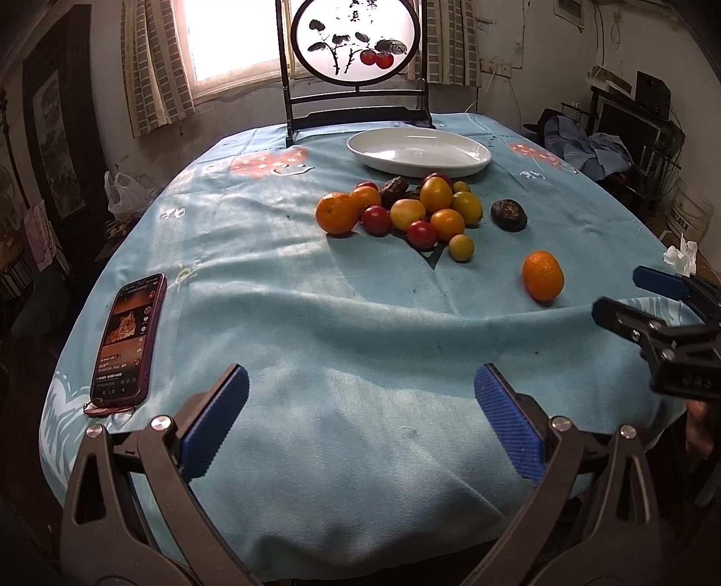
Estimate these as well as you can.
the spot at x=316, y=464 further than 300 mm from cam No
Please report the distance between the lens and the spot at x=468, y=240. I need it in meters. 0.253 m
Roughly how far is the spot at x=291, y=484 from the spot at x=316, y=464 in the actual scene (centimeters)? 1.8 cm
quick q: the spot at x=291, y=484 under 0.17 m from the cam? Yes
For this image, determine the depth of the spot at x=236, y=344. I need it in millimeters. 188 mm
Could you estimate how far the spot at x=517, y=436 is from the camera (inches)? 2.7 in
